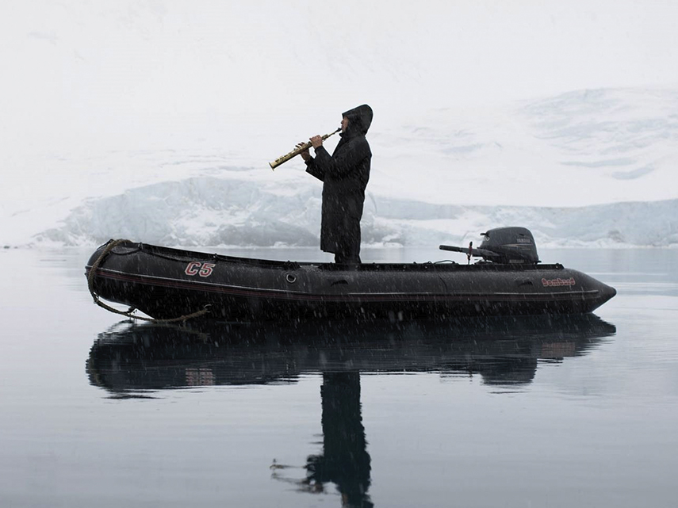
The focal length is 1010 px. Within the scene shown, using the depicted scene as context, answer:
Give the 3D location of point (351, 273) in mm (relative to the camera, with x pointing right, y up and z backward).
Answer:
(161, -241, -12811)

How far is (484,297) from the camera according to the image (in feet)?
45.0

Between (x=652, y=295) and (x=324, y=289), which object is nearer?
(x=324, y=289)

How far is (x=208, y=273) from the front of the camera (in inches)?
485

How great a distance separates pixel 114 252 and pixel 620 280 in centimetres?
1767

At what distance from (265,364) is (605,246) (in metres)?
60.6

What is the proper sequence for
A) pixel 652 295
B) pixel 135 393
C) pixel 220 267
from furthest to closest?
1. pixel 652 295
2. pixel 220 267
3. pixel 135 393

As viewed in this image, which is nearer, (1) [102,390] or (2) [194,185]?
(1) [102,390]

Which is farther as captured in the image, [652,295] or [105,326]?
[652,295]

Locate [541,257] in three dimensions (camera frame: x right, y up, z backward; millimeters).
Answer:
(10395, -204, -52027)

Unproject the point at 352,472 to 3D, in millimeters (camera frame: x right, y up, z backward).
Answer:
(67, -1091, -5028)

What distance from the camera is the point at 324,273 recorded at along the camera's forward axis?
499 inches

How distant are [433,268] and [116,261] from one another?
4.14m

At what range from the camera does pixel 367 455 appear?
5443mm

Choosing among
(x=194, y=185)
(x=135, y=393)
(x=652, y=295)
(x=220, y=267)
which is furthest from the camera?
(x=194, y=185)

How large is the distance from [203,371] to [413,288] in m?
4.69

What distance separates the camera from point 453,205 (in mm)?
73139

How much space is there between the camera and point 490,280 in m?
13.9

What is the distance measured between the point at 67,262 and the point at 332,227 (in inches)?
1283

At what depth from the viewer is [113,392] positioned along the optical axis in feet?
25.4

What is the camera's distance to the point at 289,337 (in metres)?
12.1

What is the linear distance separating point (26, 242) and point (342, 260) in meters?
62.2

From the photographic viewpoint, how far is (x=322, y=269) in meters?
12.8
